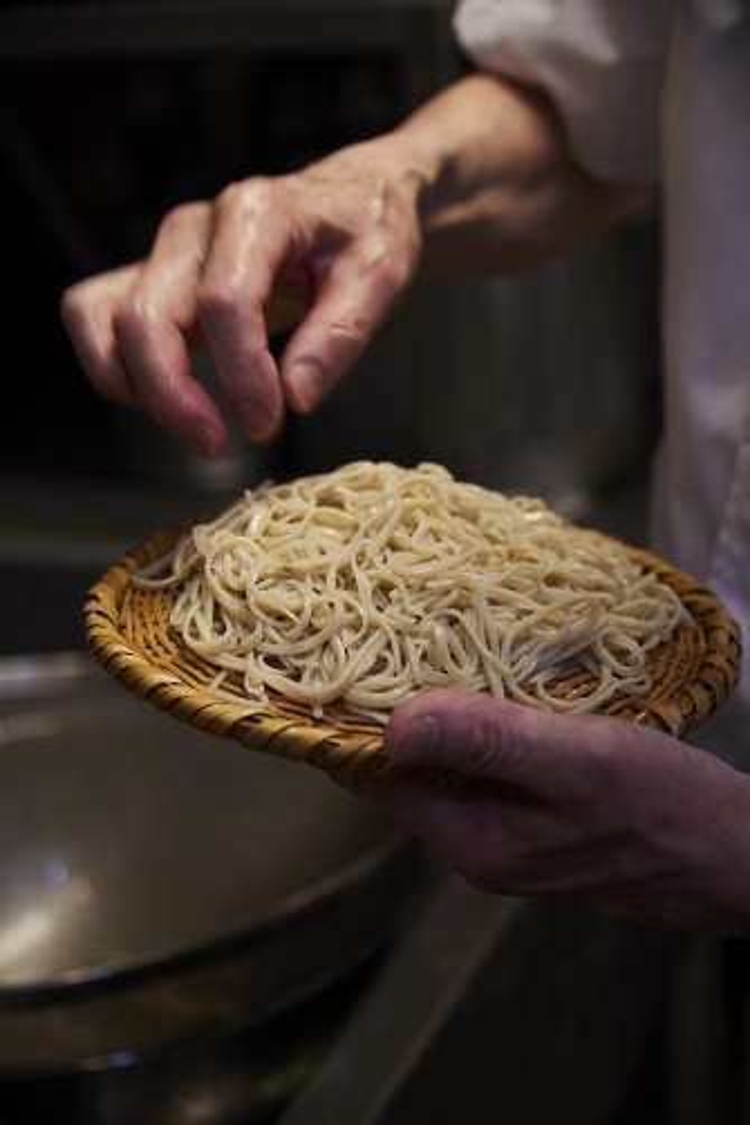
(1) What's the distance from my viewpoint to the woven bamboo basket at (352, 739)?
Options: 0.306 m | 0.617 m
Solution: 0.617 m
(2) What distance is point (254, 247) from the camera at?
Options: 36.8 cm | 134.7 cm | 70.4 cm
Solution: 70.4 cm
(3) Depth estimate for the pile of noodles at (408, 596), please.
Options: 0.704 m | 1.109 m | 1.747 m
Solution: 0.704 m
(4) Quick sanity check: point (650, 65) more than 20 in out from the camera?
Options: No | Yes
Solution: Yes
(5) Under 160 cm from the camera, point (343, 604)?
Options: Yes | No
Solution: Yes
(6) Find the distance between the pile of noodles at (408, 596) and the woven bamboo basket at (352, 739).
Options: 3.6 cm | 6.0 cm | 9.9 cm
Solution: 9.9 cm
